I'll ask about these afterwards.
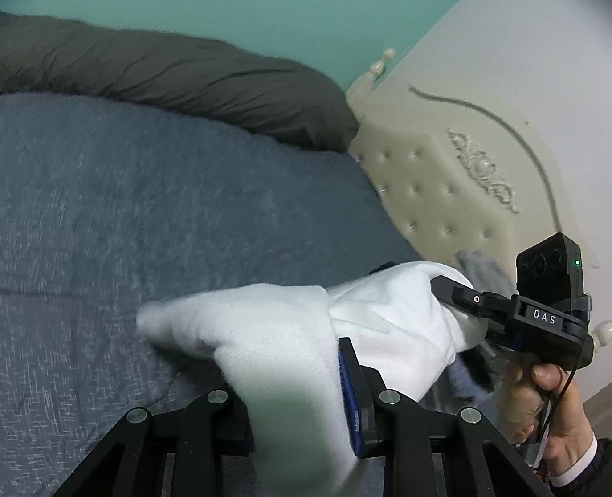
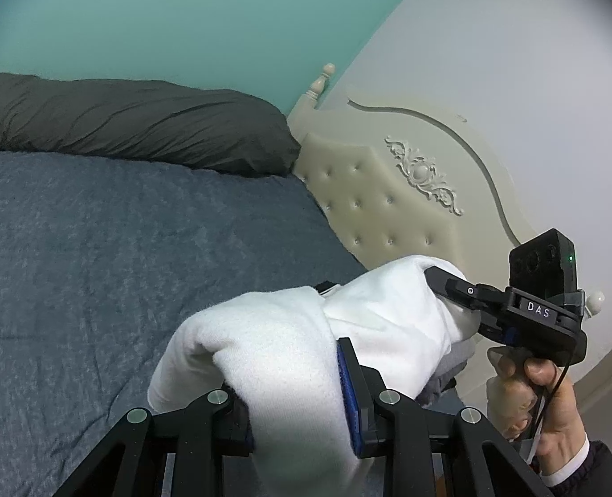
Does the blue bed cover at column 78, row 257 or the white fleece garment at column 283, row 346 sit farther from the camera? The blue bed cover.
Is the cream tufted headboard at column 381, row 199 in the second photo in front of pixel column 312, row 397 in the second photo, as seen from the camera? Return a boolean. False
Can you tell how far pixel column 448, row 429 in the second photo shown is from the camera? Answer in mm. 60mm.
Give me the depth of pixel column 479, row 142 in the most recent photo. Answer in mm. 711mm.
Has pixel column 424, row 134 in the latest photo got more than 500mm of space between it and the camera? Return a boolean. True
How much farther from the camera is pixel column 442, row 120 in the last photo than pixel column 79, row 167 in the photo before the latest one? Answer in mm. 414mm.
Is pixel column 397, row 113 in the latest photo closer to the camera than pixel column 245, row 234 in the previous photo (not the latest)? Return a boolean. False
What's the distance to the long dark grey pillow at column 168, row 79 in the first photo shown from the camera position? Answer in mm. 612mm.
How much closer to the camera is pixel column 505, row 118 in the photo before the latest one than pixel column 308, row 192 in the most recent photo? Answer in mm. 479mm.
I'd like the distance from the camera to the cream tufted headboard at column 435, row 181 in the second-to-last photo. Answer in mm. 902mm.
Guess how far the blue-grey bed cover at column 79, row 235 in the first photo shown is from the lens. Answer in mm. 314mm.
